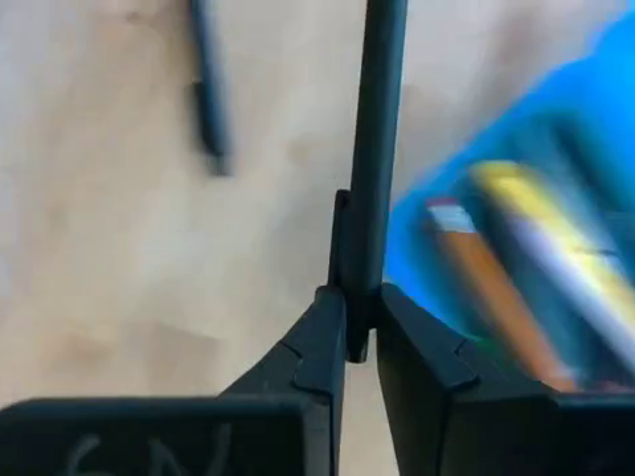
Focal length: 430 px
Find a dark pen. Give the pixel, then the depth in cm. (372, 146), 10.5cm
